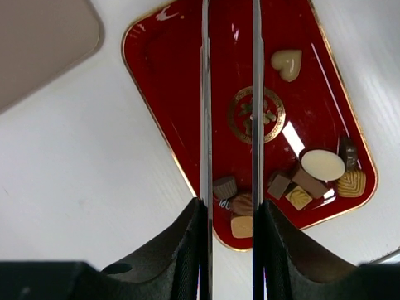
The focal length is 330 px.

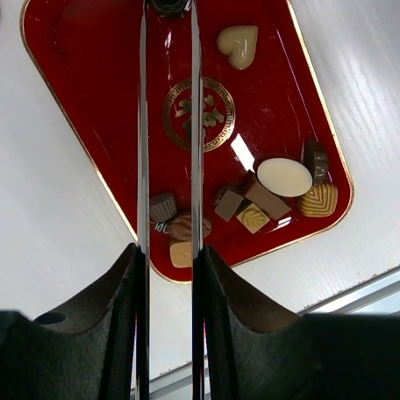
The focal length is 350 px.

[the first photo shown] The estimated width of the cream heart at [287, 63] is 26 mm.
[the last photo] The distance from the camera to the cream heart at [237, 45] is 230 mm.
